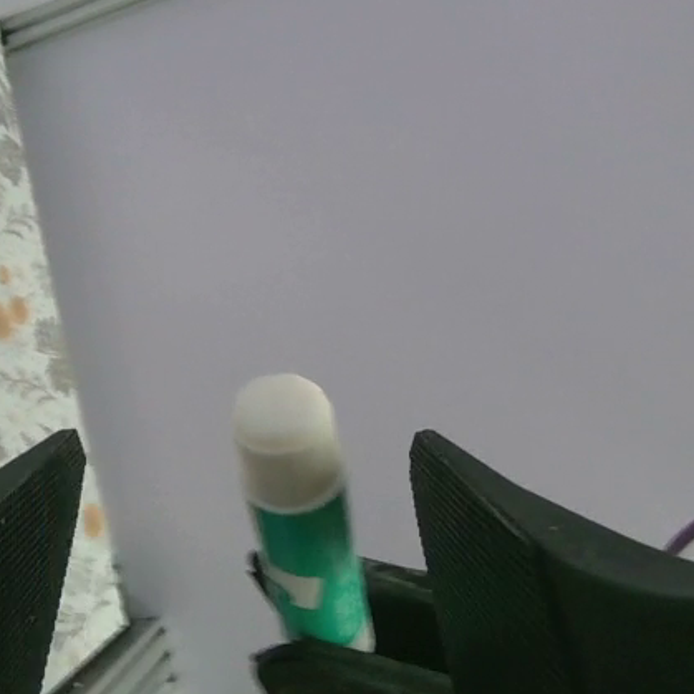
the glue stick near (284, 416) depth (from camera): 0.119 m
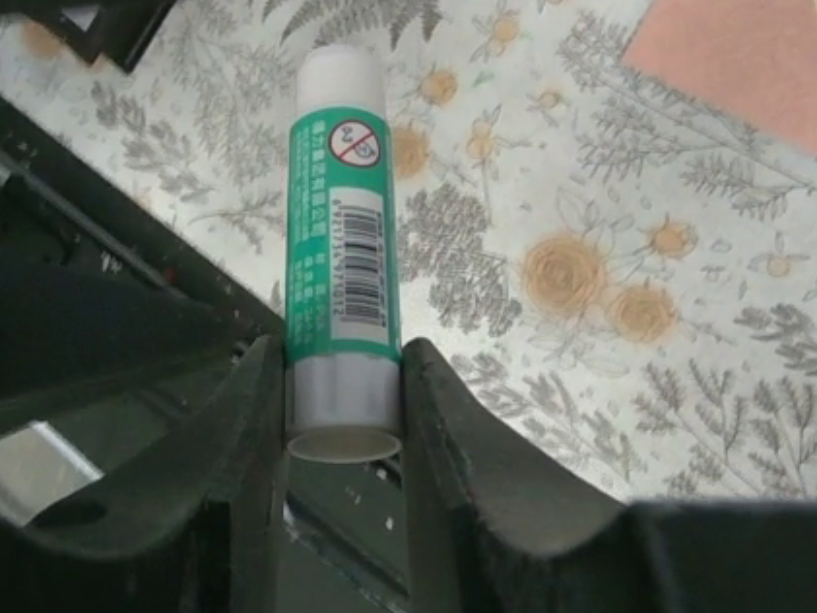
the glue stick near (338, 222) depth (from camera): 0.140 m
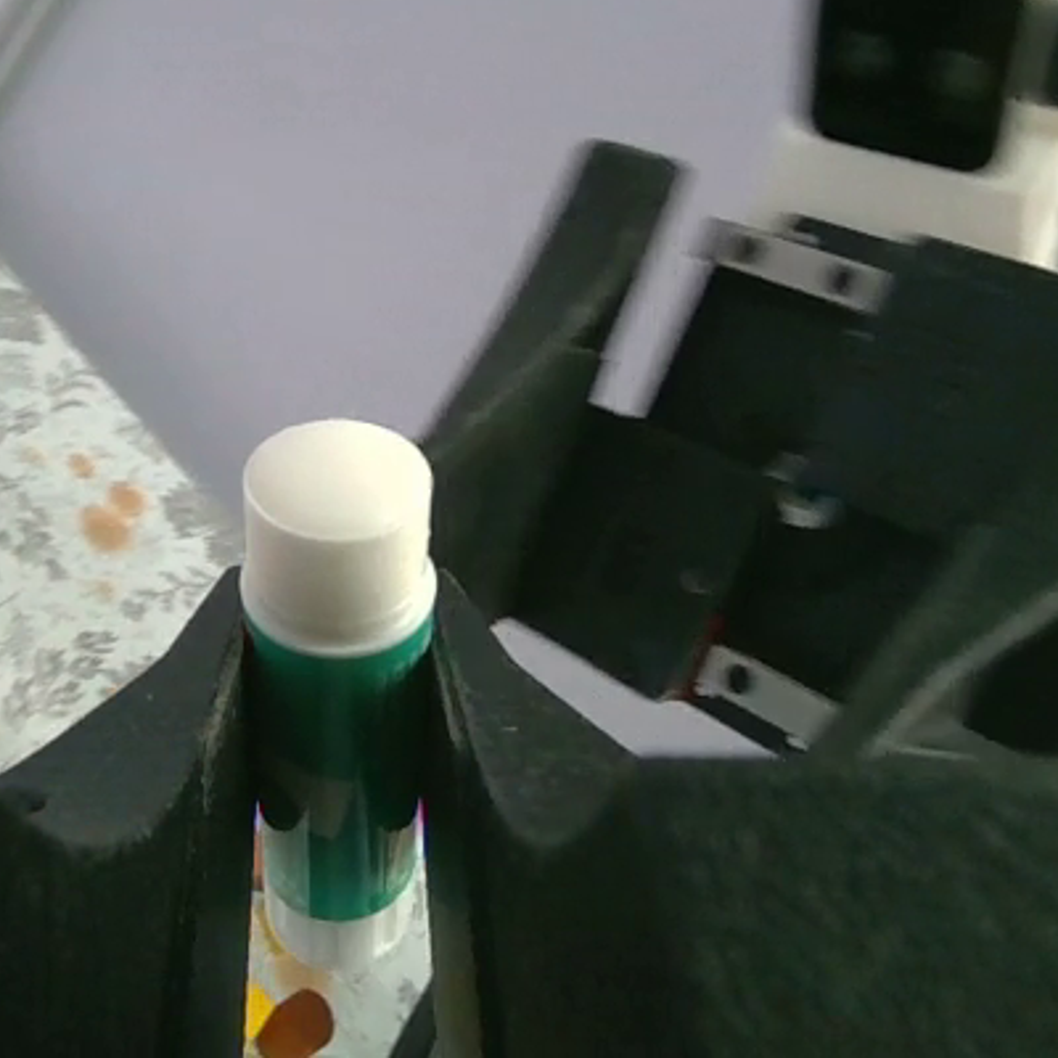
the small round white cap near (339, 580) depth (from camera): 0.104 m
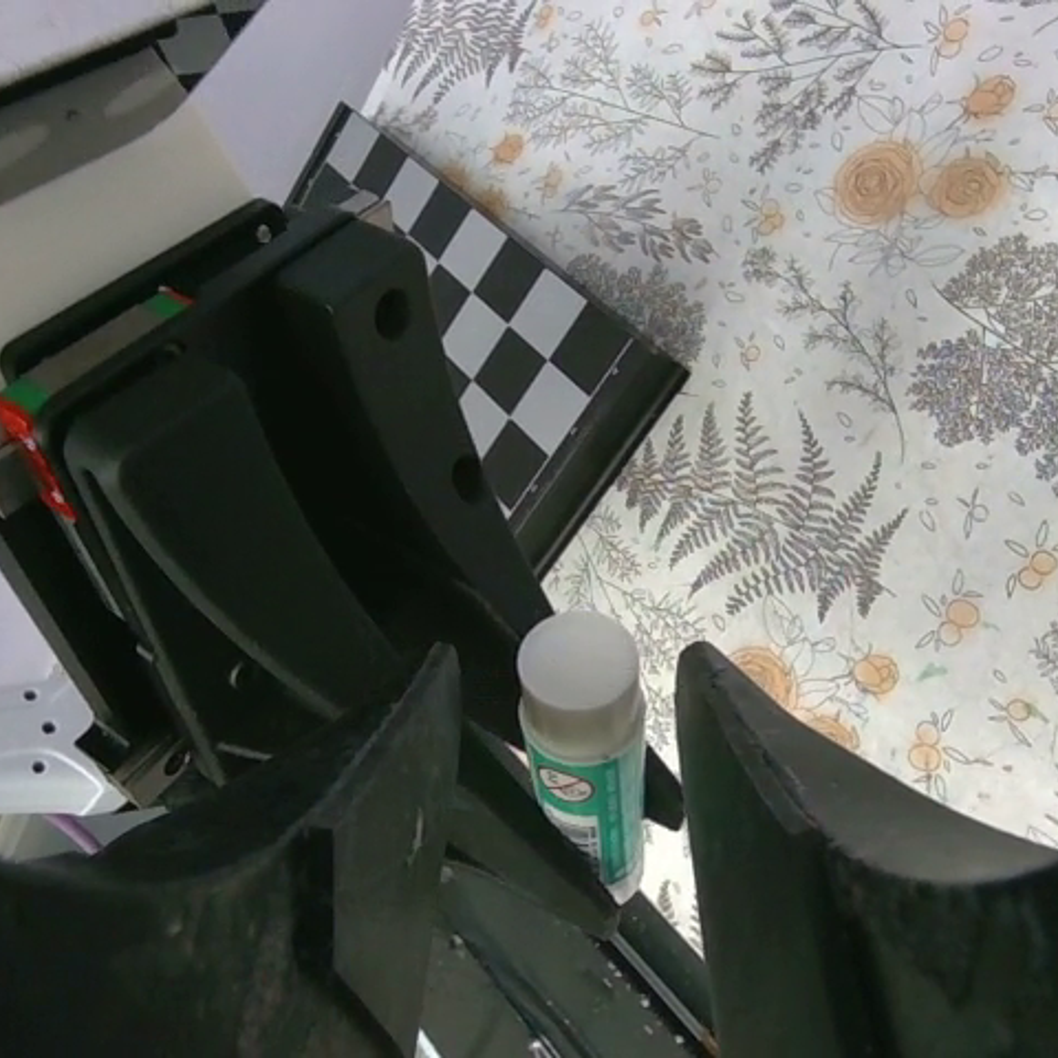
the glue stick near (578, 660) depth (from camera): 0.138 m
